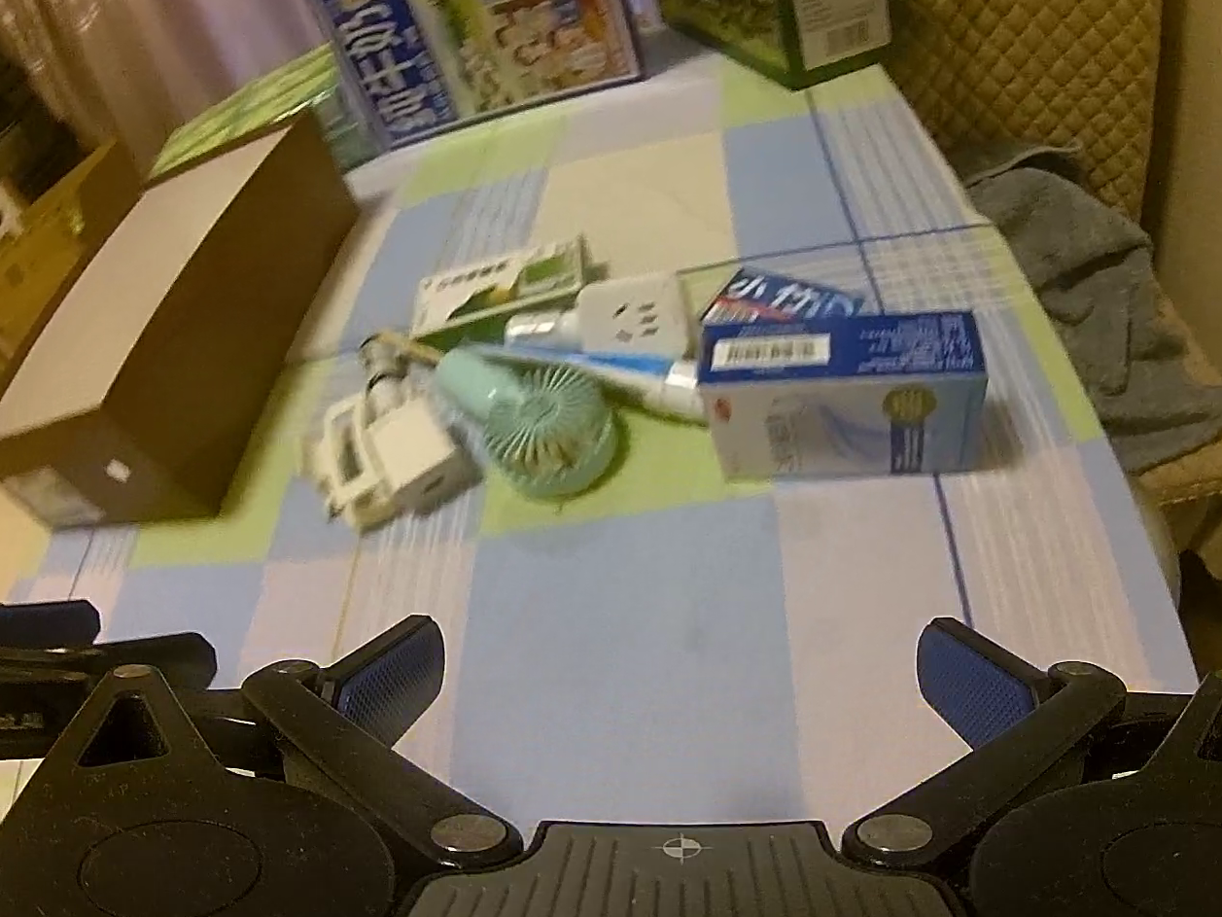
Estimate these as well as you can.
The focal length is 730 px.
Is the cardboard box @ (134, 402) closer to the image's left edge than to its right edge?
yes

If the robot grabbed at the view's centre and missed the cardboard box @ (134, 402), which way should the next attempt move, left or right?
left

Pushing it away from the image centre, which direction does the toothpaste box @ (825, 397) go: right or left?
right

